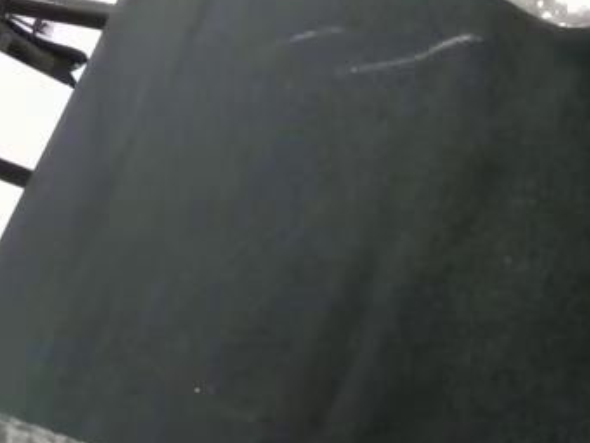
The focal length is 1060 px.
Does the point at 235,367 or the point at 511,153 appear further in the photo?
the point at 235,367

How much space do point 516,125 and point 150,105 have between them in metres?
0.299

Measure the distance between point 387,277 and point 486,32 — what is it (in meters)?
0.051

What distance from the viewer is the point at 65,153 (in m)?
0.602

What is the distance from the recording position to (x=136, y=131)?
0.453 meters

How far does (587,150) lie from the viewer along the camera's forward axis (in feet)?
0.493

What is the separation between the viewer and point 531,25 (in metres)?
0.183

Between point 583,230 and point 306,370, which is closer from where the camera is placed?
point 583,230

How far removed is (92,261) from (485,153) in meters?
0.254

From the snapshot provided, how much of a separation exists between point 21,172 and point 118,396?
833 mm

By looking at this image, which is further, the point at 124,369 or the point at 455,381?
the point at 124,369

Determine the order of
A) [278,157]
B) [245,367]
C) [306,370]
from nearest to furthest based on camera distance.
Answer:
1. [306,370]
2. [245,367]
3. [278,157]

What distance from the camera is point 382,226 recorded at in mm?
200

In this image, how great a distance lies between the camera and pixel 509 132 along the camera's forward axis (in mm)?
173

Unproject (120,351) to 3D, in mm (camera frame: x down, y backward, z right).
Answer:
(38, -317, -50)

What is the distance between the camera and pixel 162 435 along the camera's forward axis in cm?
25.3

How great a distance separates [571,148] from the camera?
0.506ft

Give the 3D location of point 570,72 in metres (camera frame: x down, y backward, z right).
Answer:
(-0.024, -0.165, 0.044)

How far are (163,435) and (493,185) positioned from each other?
4.58 inches

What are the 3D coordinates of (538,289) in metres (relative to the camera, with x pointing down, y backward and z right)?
(0.010, -0.146, 0.034)

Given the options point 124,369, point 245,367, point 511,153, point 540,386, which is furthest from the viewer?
point 124,369

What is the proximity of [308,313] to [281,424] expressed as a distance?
0.024m

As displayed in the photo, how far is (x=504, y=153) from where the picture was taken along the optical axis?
6.74 inches
